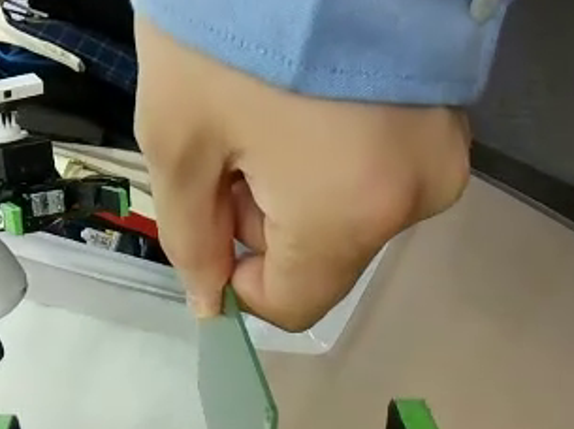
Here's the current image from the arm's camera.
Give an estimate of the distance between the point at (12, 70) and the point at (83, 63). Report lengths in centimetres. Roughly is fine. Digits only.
23
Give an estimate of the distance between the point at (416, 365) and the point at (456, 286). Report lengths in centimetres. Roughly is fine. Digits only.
7
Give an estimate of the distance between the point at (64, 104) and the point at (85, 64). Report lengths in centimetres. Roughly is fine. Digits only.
14
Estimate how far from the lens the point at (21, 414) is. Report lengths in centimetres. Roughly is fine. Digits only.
181
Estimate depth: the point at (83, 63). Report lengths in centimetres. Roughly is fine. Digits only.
162
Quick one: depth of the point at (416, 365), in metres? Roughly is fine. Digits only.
0.52
